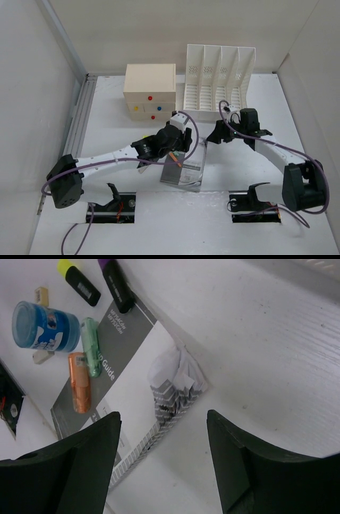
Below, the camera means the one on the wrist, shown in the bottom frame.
**Question:** How far in front of the end effector tip, along its axis, is the small eraser @ (40,295)?
**Answer:** Around 28.5 centimeters.

**Question:** How far ahead along the tool axis is the blue jar @ (45,325) from the TCP?
**Answer:** Around 17.0 centimeters.

**Question:** Estimate the left/right move needed to align the gripper with the blue jar @ (45,325).
**Answer:** Left 16.8 centimeters.

**Question:** Is the tool tip left of the small eraser @ (40,295)?
**Answer:** No.

